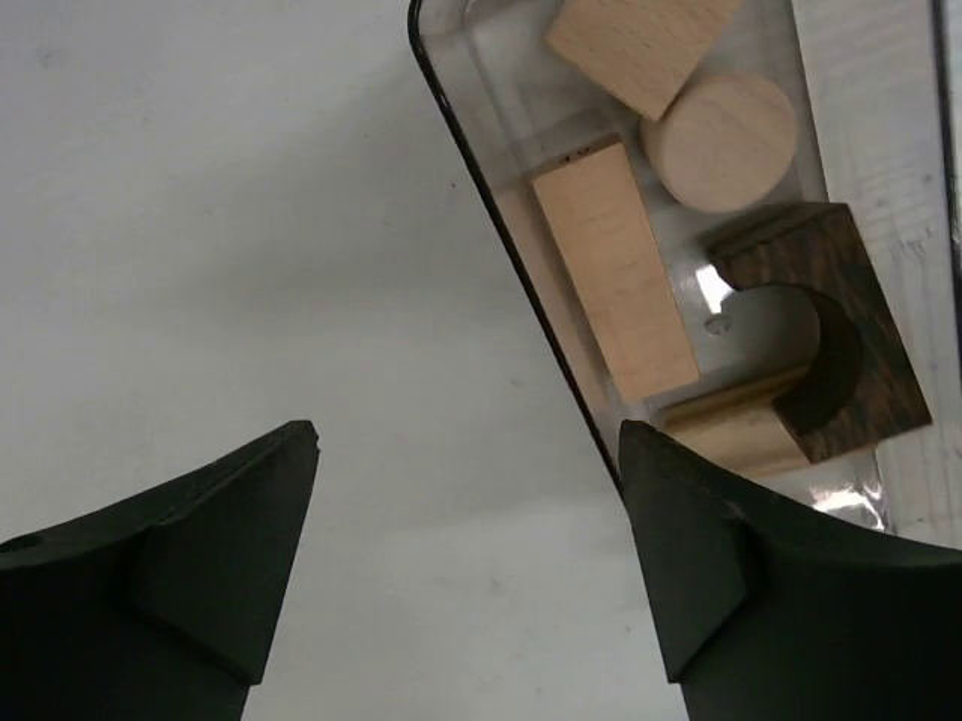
[INFO] the dark brown block at 860,397 left/right of gripper: Right.
[INFO] forward reach from the gripper tips to the dark brown block at 860,397: 14 mm.
